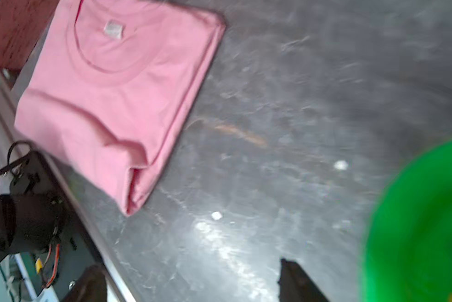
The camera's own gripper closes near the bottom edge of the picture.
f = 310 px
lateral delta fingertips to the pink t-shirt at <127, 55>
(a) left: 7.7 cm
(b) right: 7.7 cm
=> a
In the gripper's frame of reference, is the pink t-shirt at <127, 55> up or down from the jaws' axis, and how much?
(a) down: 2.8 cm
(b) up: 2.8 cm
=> a
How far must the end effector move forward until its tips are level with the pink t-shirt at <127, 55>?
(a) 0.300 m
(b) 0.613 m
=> a
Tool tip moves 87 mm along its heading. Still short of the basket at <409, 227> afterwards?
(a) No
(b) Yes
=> a
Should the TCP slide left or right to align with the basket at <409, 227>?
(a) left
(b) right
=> b
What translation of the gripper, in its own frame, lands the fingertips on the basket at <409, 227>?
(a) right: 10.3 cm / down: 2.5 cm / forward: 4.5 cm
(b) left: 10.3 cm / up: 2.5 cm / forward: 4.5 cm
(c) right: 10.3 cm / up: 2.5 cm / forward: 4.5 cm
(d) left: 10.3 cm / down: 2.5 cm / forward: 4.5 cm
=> a
